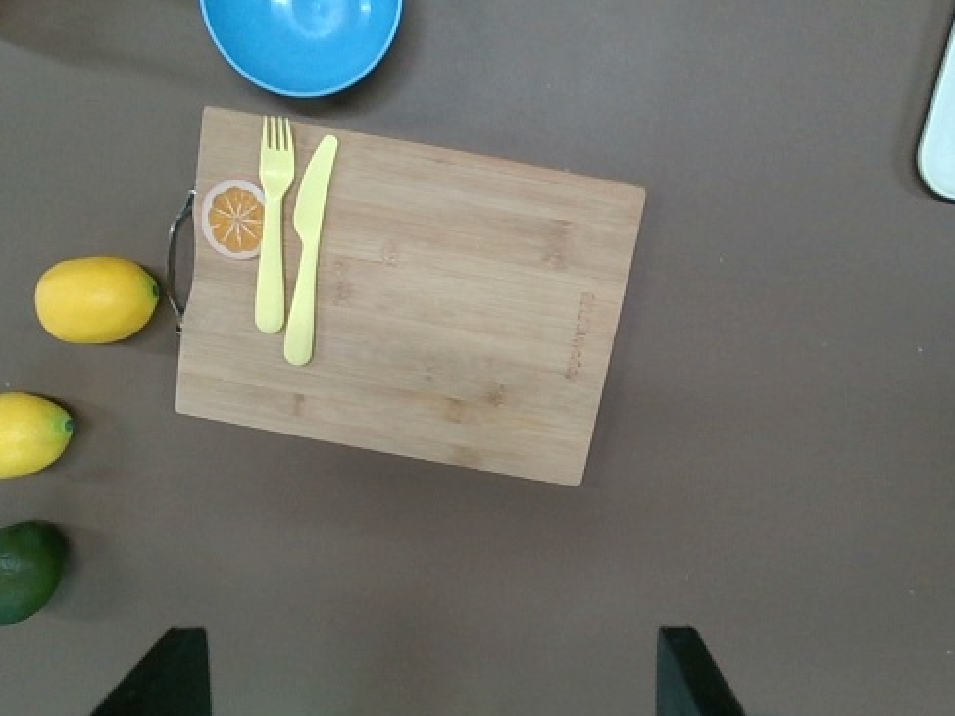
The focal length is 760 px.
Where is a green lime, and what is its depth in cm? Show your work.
Position in the image: (16, 567)
Edges: (3, 623), (28, 522)
Size in the image = √((28 - 3)² + (623 - 522)²) = 104 px
Real size ≈ 7.9 cm
Depth = focal length × real size / size in the image = 760 × 7.9 / 104 = 57.7 cm
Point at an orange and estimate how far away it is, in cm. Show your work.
Position in the image: (230, 218)
Edges: (232, 181), (232, 257)
Size in the image = 257 - 181 = 76 px
Real size ≈ 5.6 cm
Depth = focal length × real size / size in the image = 760 × 5.6 / 76 = 56.0 cm
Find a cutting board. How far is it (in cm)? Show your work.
Position in the image: (473, 269)
Edges: (194, 258), (612, 338)
Size in the image = √((612 - 194)² + (338 - 258)²) = 426 px
Real size ≈ 32.3 cm
Depth = focal length × real size / size in the image = 760 × 32.3 / 426 = 57.6 cm
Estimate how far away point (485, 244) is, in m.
0.568
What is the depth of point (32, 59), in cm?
56.0
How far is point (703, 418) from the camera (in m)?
0.604
